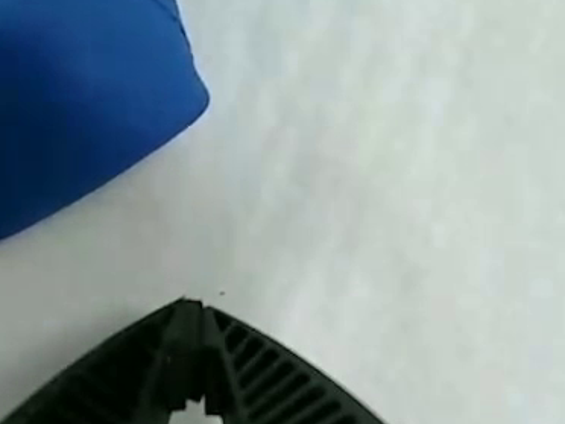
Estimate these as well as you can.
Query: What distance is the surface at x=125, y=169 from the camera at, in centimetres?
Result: 13.0 centimetres
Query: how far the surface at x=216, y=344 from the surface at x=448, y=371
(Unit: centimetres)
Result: 4.8 centimetres
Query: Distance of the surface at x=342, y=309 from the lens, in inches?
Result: 5.3 inches
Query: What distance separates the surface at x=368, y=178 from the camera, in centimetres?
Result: 13.7 centimetres
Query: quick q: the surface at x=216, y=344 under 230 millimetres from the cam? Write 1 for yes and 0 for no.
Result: 1
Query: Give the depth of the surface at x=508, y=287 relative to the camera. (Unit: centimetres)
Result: 13.4 centimetres
